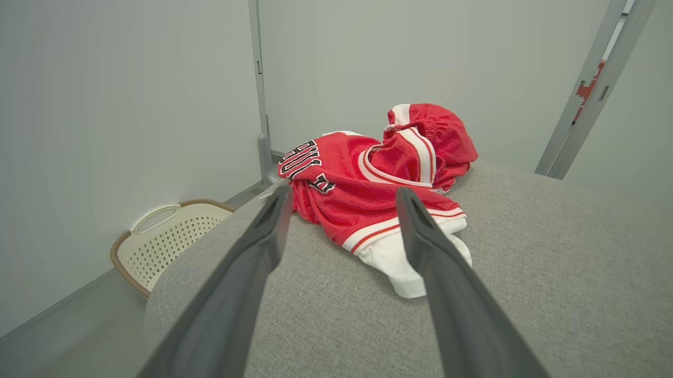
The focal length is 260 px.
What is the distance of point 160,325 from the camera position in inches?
9.09

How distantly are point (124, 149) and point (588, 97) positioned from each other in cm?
106.8

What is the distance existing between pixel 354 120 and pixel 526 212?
668 millimetres

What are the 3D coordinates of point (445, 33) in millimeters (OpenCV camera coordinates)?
(294, -403, 684)

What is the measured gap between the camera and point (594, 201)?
366 millimetres

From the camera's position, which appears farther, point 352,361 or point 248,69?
point 248,69

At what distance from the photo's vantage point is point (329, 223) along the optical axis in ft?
0.883

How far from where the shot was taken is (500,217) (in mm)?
315

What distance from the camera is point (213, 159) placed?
0.709m

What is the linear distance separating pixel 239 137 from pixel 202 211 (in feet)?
0.785

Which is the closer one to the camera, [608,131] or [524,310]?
[524,310]

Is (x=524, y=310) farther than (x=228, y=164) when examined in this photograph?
No

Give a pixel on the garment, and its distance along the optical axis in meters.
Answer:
(368, 178), 0.304 meters

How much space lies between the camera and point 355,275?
243 mm

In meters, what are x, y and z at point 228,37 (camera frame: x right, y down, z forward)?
(-0.270, -0.361, 0.627)

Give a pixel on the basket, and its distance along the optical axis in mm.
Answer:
[163, 236], 626 mm

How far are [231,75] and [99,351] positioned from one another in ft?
2.356

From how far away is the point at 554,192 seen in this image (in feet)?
1.251

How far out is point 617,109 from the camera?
0.586 m
